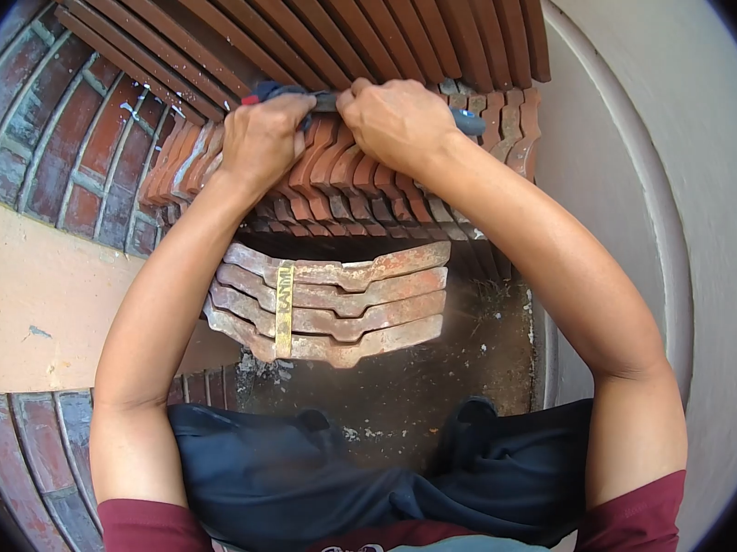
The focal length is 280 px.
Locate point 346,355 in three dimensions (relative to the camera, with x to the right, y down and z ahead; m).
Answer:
(-0.019, 0.070, 0.243)

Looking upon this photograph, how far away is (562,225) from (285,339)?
243 millimetres

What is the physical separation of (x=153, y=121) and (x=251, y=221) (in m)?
0.246

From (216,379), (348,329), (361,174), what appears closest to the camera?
(348,329)

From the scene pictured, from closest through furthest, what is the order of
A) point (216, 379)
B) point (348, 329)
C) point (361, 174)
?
point (348, 329) → point (361, 174) → point (216, 379)

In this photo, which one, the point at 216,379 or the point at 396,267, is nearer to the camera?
the point at 396,267

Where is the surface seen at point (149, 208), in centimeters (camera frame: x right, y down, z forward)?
(-31.6, -9.5, 31.0)

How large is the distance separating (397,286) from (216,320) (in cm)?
17.9

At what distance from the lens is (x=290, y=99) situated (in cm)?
23.2

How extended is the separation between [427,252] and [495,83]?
22.2cm

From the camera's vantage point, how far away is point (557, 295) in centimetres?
17.1

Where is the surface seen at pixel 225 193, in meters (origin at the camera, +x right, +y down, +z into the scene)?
(-0.130, -0.074, 0.227)

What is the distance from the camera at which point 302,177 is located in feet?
0.944

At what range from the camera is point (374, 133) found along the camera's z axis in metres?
0.217

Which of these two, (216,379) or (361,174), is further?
(216,379)

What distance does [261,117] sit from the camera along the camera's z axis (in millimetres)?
208

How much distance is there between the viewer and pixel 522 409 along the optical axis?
503 millimetres

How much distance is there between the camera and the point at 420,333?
0.803 feet

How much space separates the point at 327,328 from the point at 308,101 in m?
0.229

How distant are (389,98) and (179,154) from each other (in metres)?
0.283

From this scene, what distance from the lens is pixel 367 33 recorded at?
0.643 feet

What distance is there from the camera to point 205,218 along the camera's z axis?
214 mm
